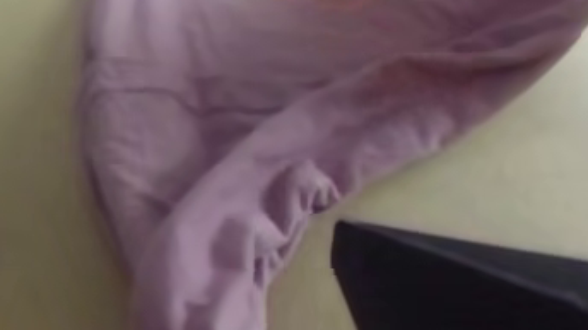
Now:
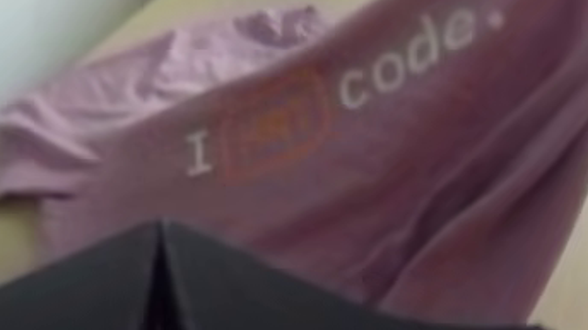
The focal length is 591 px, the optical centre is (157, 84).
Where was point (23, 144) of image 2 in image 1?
out of view
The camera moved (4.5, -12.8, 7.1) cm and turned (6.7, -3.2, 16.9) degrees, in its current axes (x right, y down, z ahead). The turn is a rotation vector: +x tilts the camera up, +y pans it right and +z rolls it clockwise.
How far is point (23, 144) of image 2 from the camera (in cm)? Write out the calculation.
Match in image 1: out of view, so can't triangulate
Depth ≈ 48.9 cm
